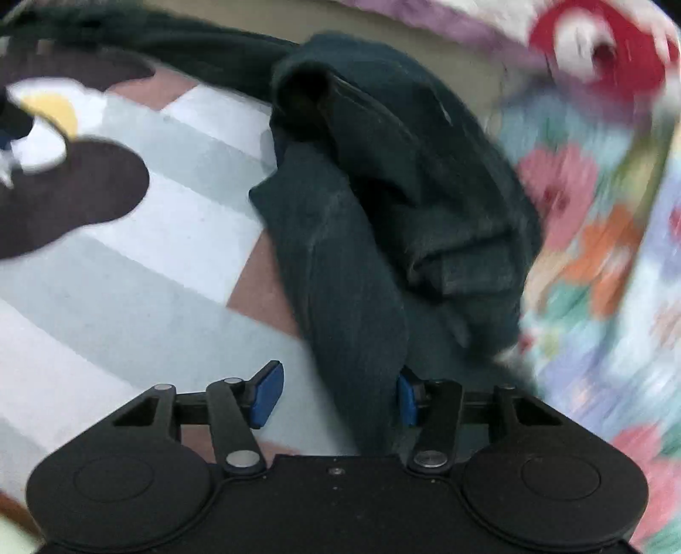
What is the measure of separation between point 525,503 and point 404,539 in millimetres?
23

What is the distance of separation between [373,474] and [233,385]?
0.058m

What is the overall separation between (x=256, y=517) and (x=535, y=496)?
0.050 m

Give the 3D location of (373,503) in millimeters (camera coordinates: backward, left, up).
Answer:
(-47, -5, -36)

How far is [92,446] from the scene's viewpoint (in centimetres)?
4.8

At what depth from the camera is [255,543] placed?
0.122 ft

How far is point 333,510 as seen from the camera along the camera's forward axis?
4.5 centimetres

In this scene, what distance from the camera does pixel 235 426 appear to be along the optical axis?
6.8 cm

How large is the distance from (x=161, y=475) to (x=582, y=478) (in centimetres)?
8.4

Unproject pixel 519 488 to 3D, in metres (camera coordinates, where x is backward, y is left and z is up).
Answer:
(-0.045, -0.033, -0.036)

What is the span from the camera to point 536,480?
0.046 meters

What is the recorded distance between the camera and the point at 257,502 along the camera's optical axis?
0.046 meters

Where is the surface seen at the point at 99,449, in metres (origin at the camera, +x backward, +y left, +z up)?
(-0.048, 0.054, -0.034)

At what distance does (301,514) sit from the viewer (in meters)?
0.044

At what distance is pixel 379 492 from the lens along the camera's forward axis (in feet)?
0.161

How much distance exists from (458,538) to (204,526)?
42 mm

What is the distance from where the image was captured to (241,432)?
6.5cm
